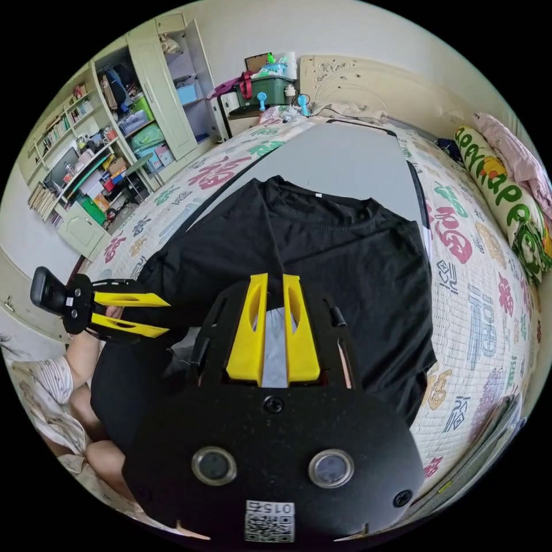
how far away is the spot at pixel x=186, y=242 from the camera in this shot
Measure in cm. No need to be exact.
approximately 39 cm
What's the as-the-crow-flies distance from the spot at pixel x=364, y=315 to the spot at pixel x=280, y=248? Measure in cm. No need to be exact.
approximately 21 cm
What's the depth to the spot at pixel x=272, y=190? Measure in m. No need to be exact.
approximately 0.44 m
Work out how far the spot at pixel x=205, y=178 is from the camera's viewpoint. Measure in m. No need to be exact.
approximately 0.63 m
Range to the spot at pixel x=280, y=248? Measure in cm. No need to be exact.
approximately 34 cm
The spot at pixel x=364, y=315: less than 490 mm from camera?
yes
